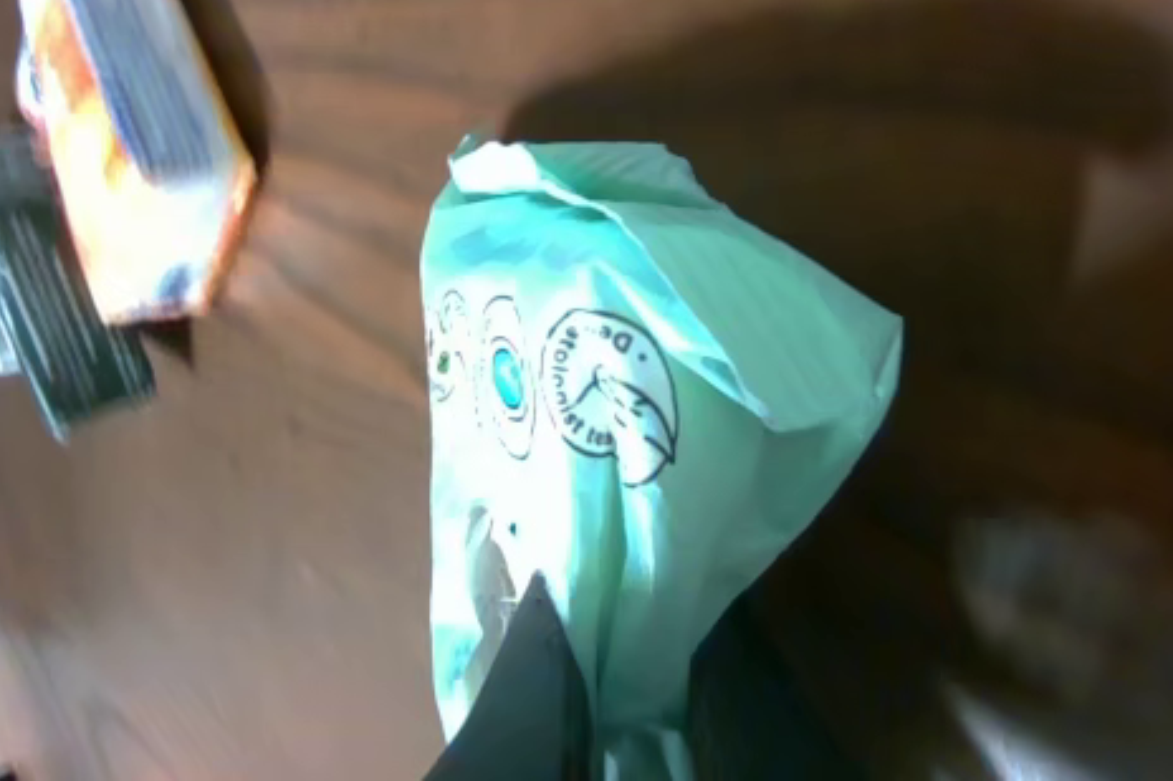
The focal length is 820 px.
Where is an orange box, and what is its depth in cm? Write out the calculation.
Position in the image: (125, 109)
Endpoints: (45, 140), (213, 78)
Size in pixels = sqrt((213 - 45)^2 + (140 - 78)^2) = 179 px
Actual size ≈ 3.5 cm
Distance = focal length * actual size / size in pixels = 820 * 3.5 / 179 = 16.0 cm
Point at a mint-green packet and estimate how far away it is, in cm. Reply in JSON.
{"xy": [663, 365], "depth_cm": 7.1}
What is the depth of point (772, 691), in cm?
6.5
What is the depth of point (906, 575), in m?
0.09
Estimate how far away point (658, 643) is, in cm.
7.0
